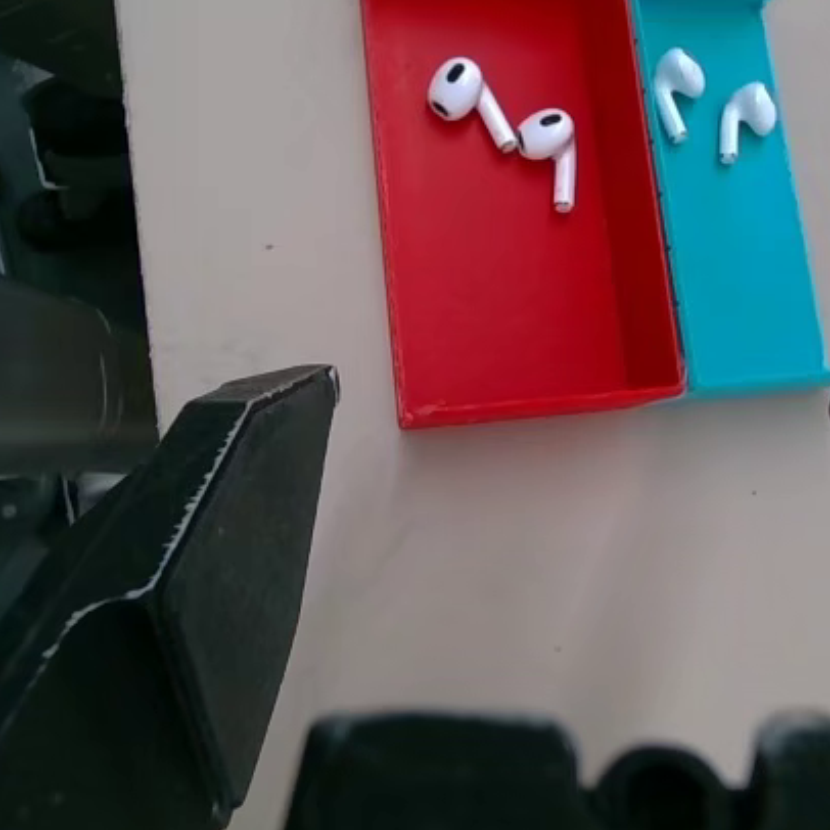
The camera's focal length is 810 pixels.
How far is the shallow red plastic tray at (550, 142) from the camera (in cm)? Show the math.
Real size ≈ 8.1 cm
Edges: (377, 159), (645, 134)
Size in the image = √((645 - 377)² + (159 - 134)²) = 269 px
Distance from the camera = focal length · real size / size in the image = 810 · 8.1 / 269 = 24.4 cm
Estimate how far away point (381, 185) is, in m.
0.238
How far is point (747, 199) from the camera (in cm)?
28.2
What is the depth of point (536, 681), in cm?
22.6
